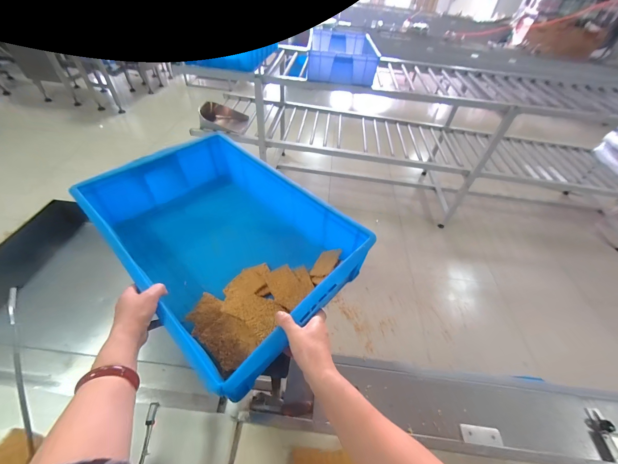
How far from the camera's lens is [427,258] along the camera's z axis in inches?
72.44

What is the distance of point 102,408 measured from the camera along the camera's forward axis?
0.998 feet

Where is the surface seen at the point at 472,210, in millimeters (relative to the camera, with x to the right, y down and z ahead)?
(1250, -165, 1982)

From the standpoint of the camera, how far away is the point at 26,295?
2.158 feet

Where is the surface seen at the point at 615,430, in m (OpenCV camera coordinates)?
(0.674, 0.436, 0.569)

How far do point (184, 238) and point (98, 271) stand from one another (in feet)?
0.914

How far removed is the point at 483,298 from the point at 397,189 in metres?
1.181

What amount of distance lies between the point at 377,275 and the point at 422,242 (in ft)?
1.704

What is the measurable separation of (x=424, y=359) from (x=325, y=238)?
1.081m

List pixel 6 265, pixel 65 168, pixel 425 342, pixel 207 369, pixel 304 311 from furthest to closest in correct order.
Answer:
pixel 65 168, pixel 425 342, pixel 6 265, pixel 304 311, pixel 207 369

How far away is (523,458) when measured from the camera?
0.528 meters

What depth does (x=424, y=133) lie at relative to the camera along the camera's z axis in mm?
2063

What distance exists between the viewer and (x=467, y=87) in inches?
67.13

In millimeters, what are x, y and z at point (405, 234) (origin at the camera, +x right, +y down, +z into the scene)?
(738, 15, 1972)

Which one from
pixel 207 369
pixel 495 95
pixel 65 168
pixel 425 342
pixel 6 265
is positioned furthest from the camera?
pixel 65 168

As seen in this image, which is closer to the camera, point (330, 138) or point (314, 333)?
point (314, 333)

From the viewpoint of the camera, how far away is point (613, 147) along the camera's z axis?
6.034 ft

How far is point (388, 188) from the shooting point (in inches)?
85.96

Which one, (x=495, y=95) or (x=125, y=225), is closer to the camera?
(x=125, y=225)

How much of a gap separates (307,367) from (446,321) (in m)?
1.414

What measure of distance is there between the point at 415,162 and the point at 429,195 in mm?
589

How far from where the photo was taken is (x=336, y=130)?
77.21 inches

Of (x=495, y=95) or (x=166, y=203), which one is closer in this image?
(x=166, y=203)
